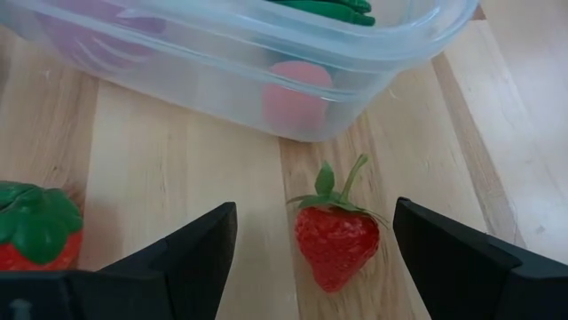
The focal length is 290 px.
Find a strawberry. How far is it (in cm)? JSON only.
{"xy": [337, 239], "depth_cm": 10.1}
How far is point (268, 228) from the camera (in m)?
0.124
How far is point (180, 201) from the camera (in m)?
0.127
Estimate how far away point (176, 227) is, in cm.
12.3
